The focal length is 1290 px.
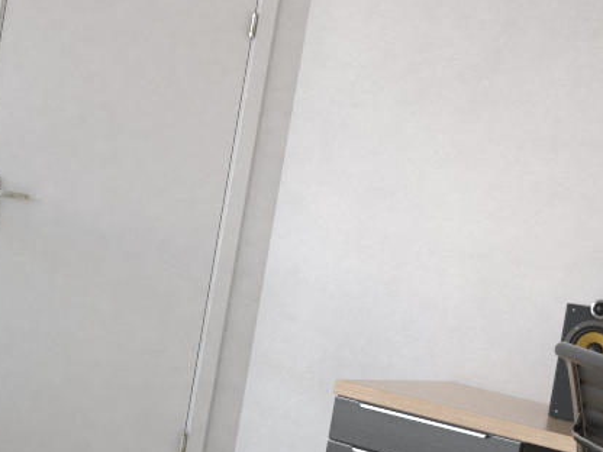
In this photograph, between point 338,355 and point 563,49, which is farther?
point 338,355

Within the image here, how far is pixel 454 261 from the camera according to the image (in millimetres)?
4168

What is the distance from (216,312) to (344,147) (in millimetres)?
747

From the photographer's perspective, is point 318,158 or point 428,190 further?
point 318,158

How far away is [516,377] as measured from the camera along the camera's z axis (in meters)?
3.98

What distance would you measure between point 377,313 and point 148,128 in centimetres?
105

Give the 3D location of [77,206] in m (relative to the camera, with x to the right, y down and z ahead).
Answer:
(-0.77, -0.07, 4.59)

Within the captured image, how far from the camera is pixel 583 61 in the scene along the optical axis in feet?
13.0

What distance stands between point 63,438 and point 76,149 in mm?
1004

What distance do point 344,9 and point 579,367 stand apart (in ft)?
6.45

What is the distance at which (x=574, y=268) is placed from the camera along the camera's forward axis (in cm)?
389

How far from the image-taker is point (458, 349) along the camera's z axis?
412cm

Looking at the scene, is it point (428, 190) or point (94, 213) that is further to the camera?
point (94, 213)

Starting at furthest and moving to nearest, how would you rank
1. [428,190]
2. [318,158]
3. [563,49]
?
[318,158] > [428,190] > [563,49]

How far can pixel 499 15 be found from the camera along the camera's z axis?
4.17 meters

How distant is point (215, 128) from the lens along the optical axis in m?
4.64

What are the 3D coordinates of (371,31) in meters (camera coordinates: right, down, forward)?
(0.25, -0.67, 4.48)

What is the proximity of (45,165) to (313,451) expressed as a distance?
135cm

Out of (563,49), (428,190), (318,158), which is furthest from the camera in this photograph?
(318,158)

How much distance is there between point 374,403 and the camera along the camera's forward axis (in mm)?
3583

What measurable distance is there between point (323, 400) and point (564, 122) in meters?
1.28

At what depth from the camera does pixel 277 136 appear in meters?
4.66

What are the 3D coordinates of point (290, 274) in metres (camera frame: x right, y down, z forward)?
(-0.04, 0.17, 4.59)
